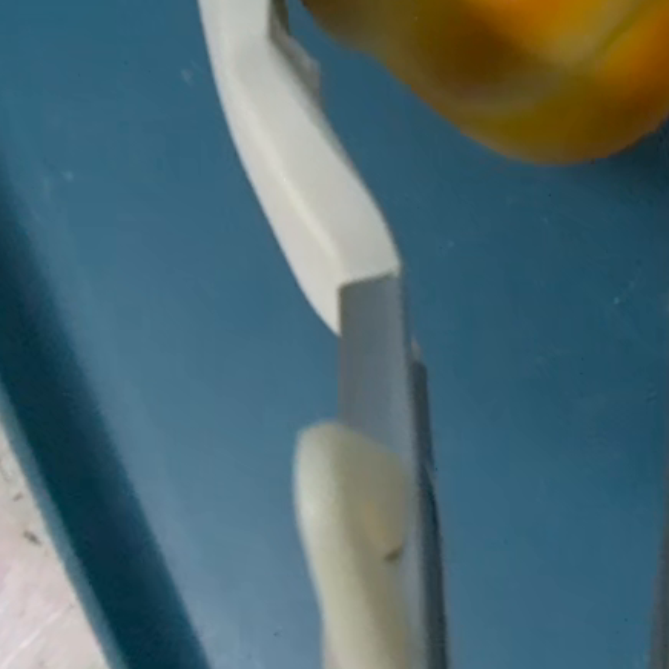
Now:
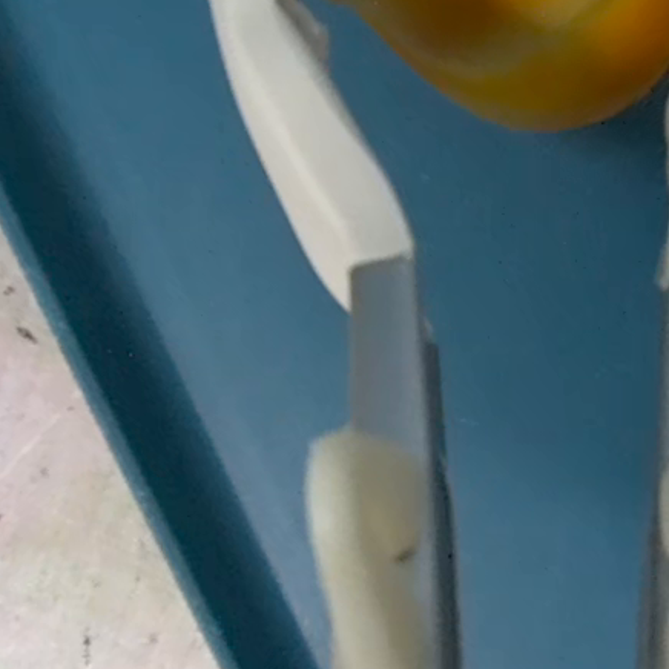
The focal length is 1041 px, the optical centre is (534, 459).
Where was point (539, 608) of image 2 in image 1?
out of view
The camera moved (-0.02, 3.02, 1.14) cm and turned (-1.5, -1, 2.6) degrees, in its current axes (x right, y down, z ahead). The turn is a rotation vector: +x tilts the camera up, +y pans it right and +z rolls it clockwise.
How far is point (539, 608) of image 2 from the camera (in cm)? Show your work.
Match in image 1: out of view, so can't triangulate
Estimated depth ≈ 17.6 cm
